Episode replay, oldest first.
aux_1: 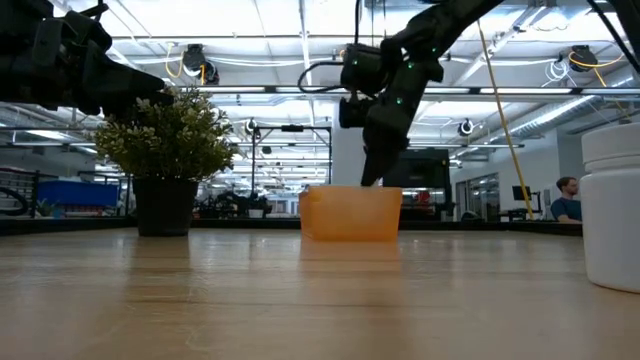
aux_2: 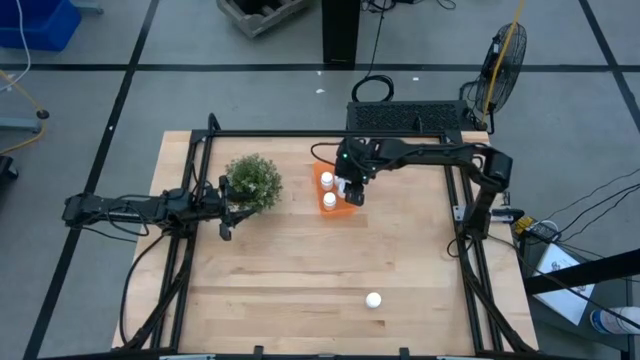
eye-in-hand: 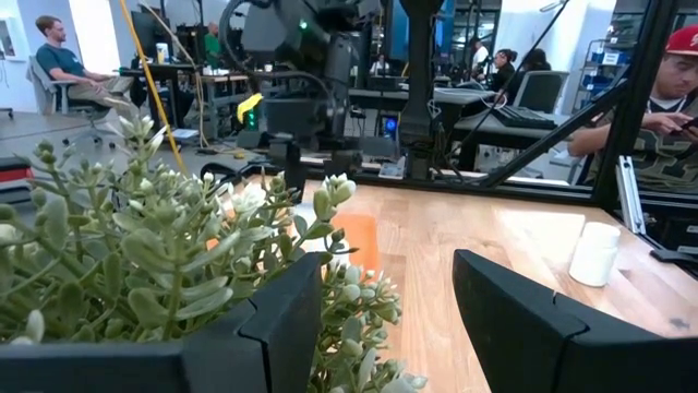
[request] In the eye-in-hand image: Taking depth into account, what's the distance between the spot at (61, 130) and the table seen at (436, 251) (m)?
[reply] 4.544 meters
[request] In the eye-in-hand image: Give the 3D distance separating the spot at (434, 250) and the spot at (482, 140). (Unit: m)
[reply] 0.683 meters
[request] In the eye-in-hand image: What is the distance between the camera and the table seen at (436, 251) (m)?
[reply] 0.483 meters
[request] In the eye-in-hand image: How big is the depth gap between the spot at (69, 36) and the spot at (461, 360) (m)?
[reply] 3.175 meters
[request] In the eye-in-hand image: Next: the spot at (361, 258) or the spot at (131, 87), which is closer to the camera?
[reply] The spot at (361, 258)
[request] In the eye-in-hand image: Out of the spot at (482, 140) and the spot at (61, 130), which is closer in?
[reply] The spot at (482, 140)
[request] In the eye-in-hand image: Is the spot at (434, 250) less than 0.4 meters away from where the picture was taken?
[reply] No
